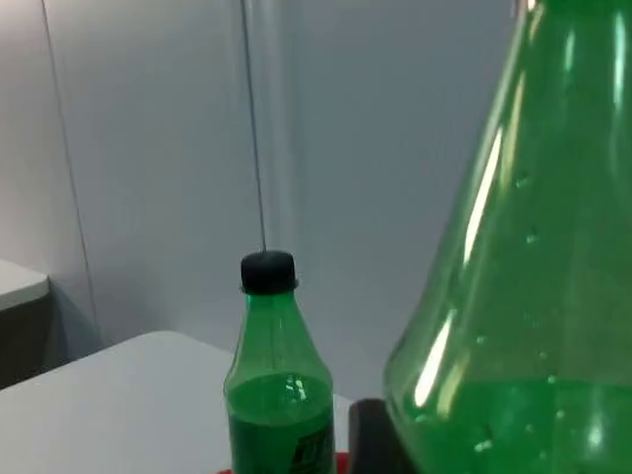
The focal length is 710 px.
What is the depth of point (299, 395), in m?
0.383
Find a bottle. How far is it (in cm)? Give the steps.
Location: (278, 386)
Endpoints: (224, 386), (330, 382)
Span in the image = √((330 - 224)² + (386 - 382)²) = 106 px
Actual span ≈ 5.9 cm
Depth = focal length × actual span / span in the image = 710 × 5.9 / 106 = 39.5 cm
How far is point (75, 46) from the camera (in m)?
0.928
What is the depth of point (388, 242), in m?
0.627
